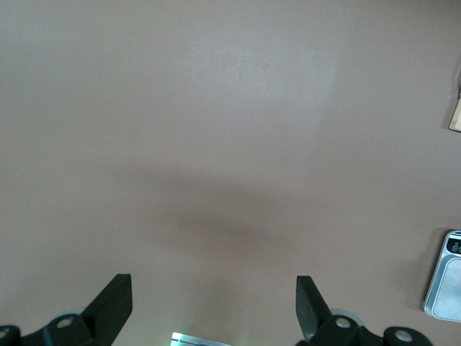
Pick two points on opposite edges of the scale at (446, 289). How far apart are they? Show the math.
Physical span ≈ 16.3 cm
Edges: (442, 245), (442, 319)
Span in pixels = 319 - 245 = 74 px
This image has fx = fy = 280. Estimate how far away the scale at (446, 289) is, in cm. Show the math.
Distance from the camera = focal length * physical span / span in pixels = 280 * 16.3 / 74 = 61.7 cm
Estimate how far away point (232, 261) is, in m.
0.62
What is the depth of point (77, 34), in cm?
53.1
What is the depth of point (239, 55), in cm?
53.2
